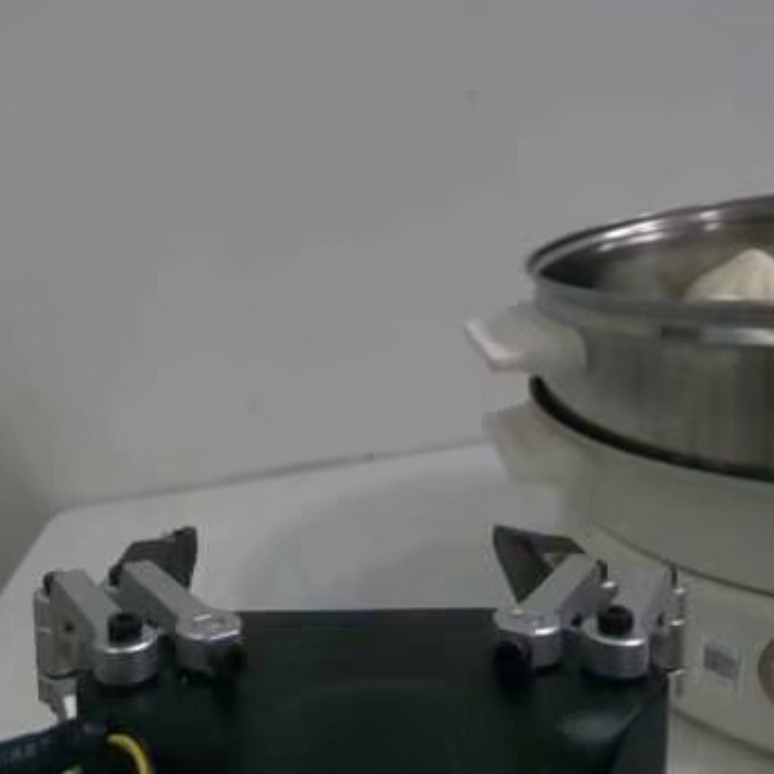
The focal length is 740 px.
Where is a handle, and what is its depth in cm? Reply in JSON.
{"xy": [523, 340], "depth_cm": 36.2}
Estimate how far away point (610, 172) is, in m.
0.658
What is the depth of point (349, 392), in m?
0.709
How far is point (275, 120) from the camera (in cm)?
63.9
